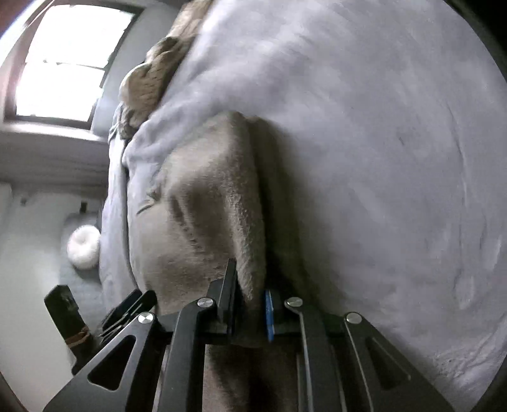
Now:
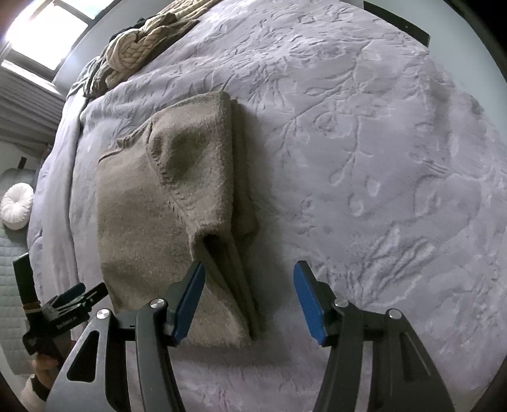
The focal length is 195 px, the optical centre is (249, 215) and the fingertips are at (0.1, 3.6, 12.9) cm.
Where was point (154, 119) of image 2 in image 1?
[168, 167]
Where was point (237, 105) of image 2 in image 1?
[259, 123]
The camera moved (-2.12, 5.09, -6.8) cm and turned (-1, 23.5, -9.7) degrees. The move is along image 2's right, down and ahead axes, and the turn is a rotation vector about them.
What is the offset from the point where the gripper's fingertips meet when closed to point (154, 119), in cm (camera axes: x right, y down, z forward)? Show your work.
Match in image 1: (168, 167)
Lens distortion: too large to triangulate
Depth by eye ≈ 20.9 cm
Right of the camera ≈ -12.4 cm
Down from the camera ≈ -12.6 cm
From the fingertips = (right, down, depth) − fingertips = (-12.4, -12.6, 20.9) − (0.1, 3.6, 12.9) = (-12.5, -16.2, 8.0) cm
If I closed now, would that point be between the fingertips? no
